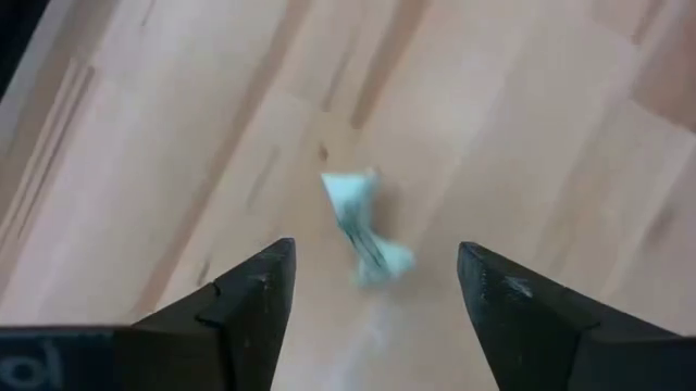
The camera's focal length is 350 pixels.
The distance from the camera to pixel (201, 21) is 14.4cm.
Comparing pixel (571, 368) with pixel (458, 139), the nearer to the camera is pixel (571, 368).
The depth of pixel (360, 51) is 14.6cm.
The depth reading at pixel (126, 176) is 14.7cm.
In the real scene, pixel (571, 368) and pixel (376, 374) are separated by 10.7cm, point to point.
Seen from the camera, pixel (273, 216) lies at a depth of 14.9cm.
